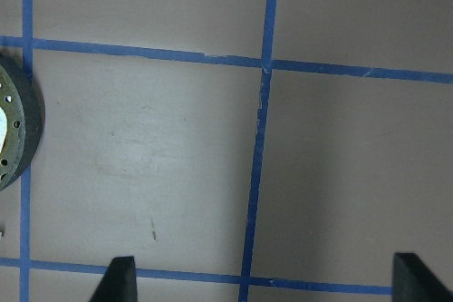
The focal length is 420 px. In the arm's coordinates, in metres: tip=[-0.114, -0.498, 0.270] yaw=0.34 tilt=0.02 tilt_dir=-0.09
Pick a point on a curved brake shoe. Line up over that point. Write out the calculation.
Curved brake shoe: at (10, 91)
Spot straight below the gripper: (238, 136)
Gap right in the image ≈ -0.215 m
Gap up in the image ≈ 0.054 m
Image right, in the arm's axes = (cos(yaw), sin(yaw)) = (cos(0.34), sin(0.34)) = (0.943, 0.333)
Image up, in the arm's axes = (-sin(yaw), cos(yaw)) = (-0.333, 0.943)
Move = gap right × image right + gap up × image up = -0.215 × (0.943, 0.333) + 0.054 × (-0.333, 0.943) = (-0.221, -0.021) m
New position = tip + move = (-0.114, -0.498) + (-0.221, -0.021) = (-0.335, -0.519) m
Length of the move = √((-0.221)² + (-0.021)²) = 0.222 m
Lined up before moving (within 0.02 m)? 0.222 ≥ 0.02, so no
